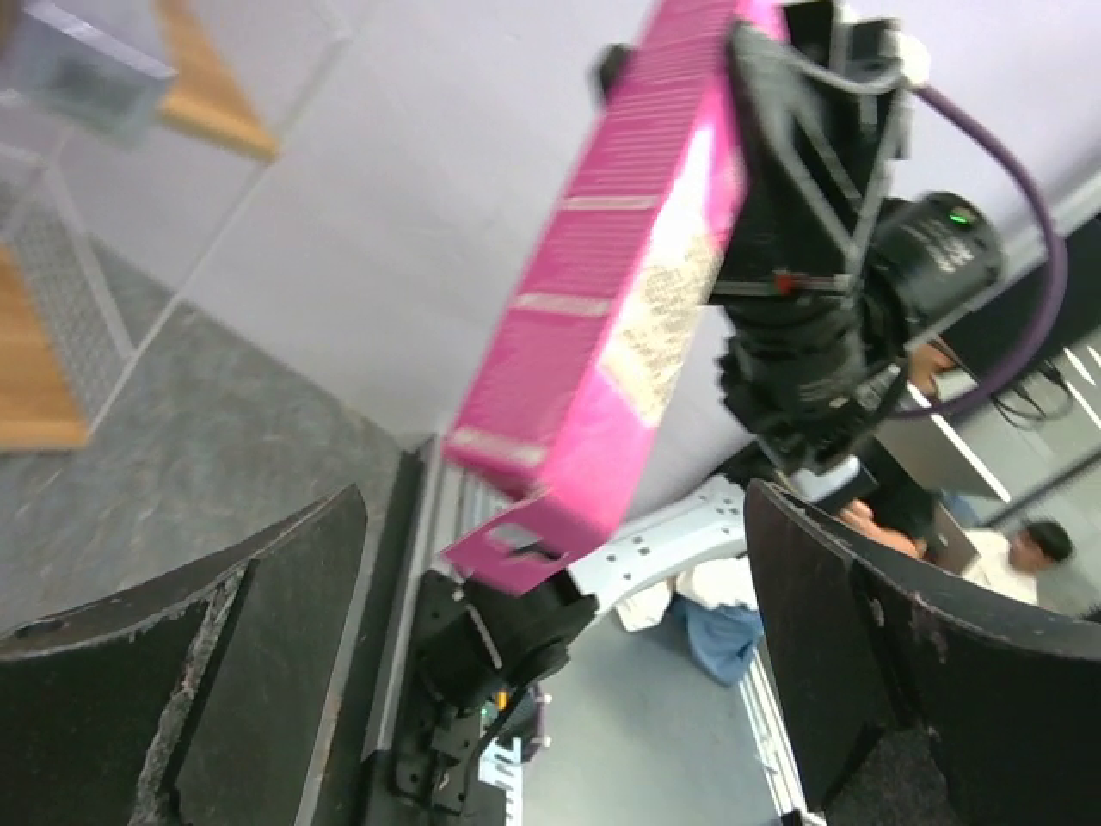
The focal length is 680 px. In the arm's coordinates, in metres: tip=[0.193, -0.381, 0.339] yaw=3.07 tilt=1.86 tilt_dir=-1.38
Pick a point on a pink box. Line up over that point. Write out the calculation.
Pink box: at (572, 391)
Where the gripper would land: (553, 499)
Gap right in the picture ≈ -0.016 m, after correcting for the viewing angle (in raw pixels, the point is right of the landing spot)
Gap up in the picture ≈ -0.004 m
Picture right, in the arm's axes = (cos(yaw), sin(yaw)) = (cos(3.07), sin(3.07)) = (-0.997, 0.072)
Picture up, in the arm's axes = (-sin(yaw), cos(yaw)) = (-0.072, -0.997)
Move = gap right × picture right + gap up × picture up = -0.016 × (-0.997, 0.072) + (-0.004) × (-0.072, -0.997) = (0.016, 0.003) m
New position = tip + move = (0.193, -0.381) + (0.016, 0.003) = (0.209, -0.378) m
Distance to move = √(0.016² + 0.003²) = 0.016 m
Already lined up (within 0.02 m)? 0.016 < 0.02, so yes
